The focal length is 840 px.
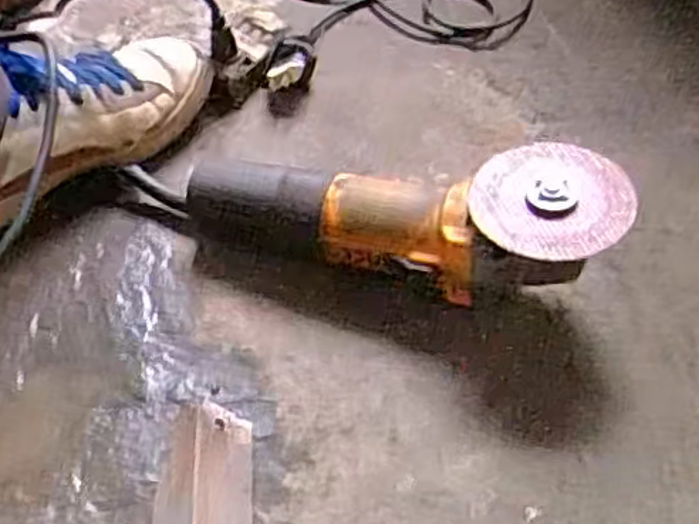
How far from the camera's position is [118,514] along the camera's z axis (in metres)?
0.48

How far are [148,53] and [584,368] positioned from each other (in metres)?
0.41

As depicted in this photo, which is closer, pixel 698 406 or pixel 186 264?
pixel 698 406

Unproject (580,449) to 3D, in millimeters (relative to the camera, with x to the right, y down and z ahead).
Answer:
(135, 110, 497)

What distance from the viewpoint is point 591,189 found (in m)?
0.49

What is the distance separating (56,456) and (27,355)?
8.4 cm

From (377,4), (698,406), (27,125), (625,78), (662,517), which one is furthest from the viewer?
(377,4)

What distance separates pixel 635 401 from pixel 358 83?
1.167 feet

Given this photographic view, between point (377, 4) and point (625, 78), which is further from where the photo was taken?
point (377, 4)

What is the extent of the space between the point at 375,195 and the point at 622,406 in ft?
0.66

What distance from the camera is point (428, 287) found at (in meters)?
0.56

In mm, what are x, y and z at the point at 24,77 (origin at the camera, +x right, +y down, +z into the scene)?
(-220, -125, 568)

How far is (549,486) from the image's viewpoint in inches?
18.91

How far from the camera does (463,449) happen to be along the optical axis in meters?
0.50

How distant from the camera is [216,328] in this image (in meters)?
0.56

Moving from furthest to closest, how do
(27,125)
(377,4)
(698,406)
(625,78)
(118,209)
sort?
(377,4) → (625,78) → (118,209) → (27,125) → (698,406)

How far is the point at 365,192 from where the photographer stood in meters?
0.55

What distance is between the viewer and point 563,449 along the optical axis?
1.631 ft

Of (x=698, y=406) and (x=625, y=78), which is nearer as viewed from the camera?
(x=698, y=406)

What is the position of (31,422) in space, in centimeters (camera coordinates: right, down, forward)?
(-19.7, 10.0, 51.9)

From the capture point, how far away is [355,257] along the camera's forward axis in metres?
0.55

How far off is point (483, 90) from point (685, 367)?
293 mm

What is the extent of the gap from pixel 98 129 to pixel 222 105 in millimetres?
124
